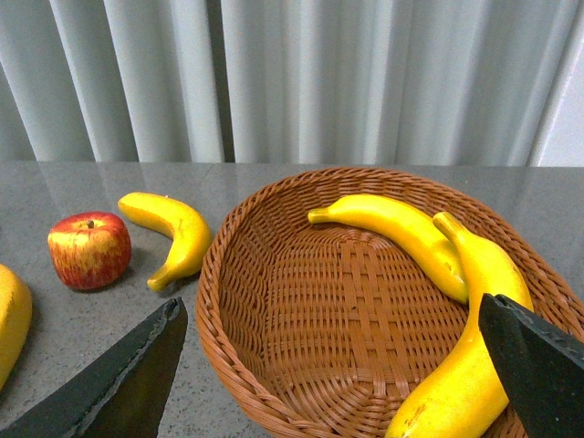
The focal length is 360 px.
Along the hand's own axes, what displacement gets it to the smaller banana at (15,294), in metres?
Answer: The fingertips will meet the smaller banana at (15,294) after a gripper-frame move of 0.232 m to the left, 0.125 m down and 0.145 m forward.
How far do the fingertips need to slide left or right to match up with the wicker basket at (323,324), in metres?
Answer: 0.016 m to the right to line up with the wicker basket at (323,324).
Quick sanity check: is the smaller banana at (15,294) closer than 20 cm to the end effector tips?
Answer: No
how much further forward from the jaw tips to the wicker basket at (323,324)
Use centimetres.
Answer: The wicker basket at (323,324): 13.7 cm.
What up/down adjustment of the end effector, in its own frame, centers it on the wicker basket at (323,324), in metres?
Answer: The up/down offset of the wicker basket at (323,324) from the tool axis, in the gripper frame, is 0.147 m down.
